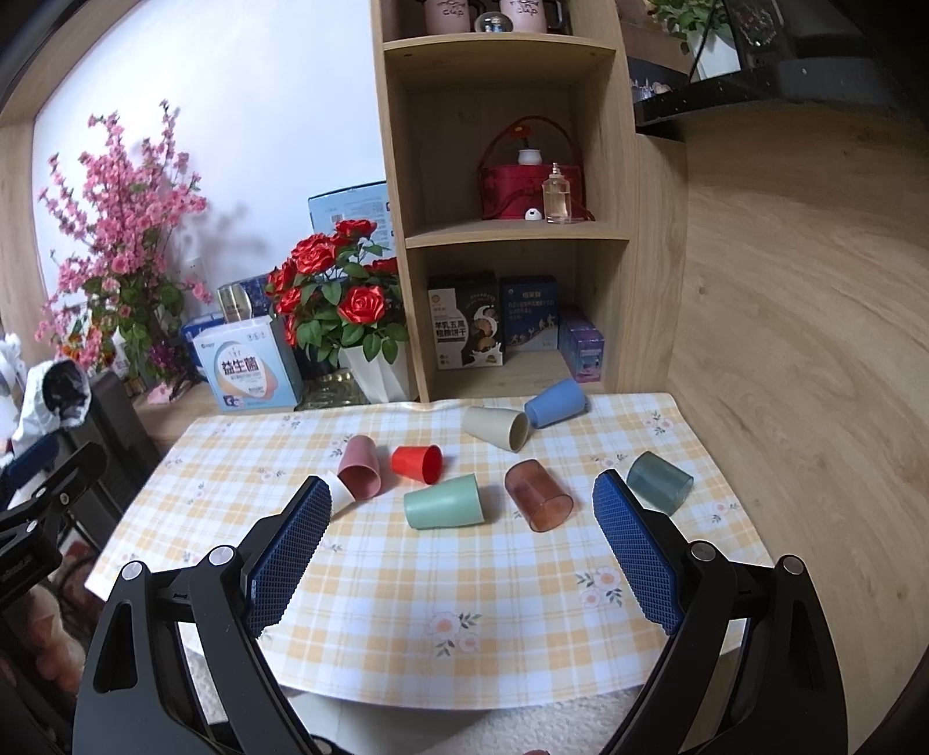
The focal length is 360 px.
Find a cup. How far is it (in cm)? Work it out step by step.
Pixel: (540, 499)
Opposite edges: (517, 508), (556, 482)
Size in pixels = √((556 - 517)² + (508 - 482)²) = 47 px
Physical size ≈ 6.3 cm
Distance = focal length × physical size / size in pixels = 360 × 6.3 / 47 = 48.3 cm
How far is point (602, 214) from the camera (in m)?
0.661
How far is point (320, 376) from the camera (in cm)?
98.2
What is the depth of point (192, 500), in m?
0.544
